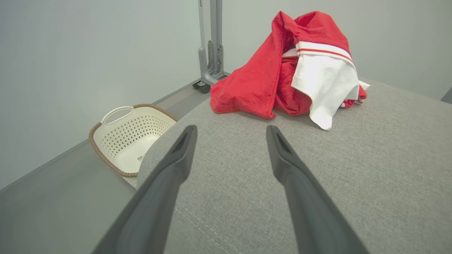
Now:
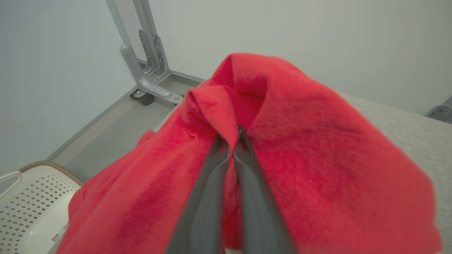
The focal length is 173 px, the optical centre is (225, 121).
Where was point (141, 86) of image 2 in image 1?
[203, 78]
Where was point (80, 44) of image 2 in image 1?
[178, 41]
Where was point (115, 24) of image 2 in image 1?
[199, 33]
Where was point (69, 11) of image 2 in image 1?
[179, 20]
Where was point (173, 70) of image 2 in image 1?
[226, 71]
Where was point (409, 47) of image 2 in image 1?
[402, 58]
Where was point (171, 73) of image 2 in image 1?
[224, 74]
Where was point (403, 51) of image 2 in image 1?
[399, 61]
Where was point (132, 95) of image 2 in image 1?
[196, 84]
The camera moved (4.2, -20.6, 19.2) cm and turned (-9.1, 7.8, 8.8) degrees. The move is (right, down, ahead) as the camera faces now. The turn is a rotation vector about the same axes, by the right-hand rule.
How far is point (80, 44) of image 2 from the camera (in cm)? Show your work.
In image 1: (178, 41)
Lens distortion: too large to triangulate
Estimated depth: about 46.2 cm
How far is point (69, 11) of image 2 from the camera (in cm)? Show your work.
In image 1: (179, 20)
Lens distortion: too large to triangulate
Estimated depth: about 40.8 cm
